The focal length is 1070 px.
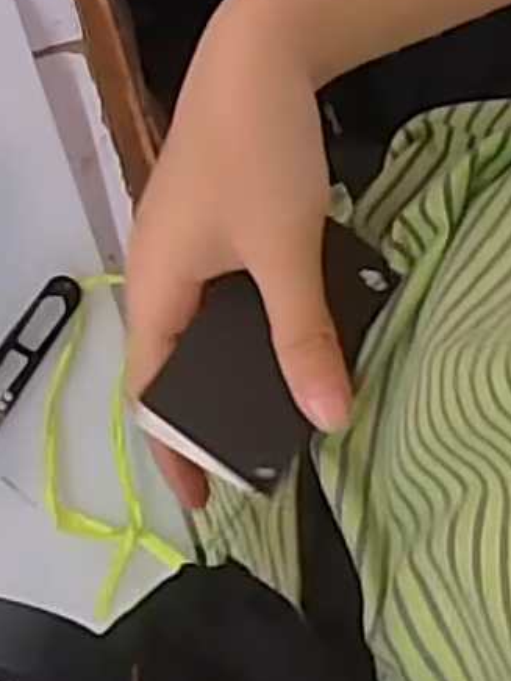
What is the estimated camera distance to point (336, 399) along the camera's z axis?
0.326 m

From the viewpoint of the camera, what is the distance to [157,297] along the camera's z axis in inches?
12.88

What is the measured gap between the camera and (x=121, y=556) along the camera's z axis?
1.613 ft

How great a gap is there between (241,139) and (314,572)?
14.1 centimetres

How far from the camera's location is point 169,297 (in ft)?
1.074

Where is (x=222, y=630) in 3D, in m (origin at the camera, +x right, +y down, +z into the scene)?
(-0.010, 0.076, 0.298)

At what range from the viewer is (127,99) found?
548mm

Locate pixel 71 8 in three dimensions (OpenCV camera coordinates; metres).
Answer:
(-0.099, -0.179, 0.553)

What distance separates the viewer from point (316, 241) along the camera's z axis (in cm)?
32.0

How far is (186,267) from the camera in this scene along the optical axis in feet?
1.060

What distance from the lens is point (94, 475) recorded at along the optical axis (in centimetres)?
49.6

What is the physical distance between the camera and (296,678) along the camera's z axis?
11.92 inches

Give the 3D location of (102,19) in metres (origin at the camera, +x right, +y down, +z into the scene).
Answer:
(-0.082, -0.173, 0.557)
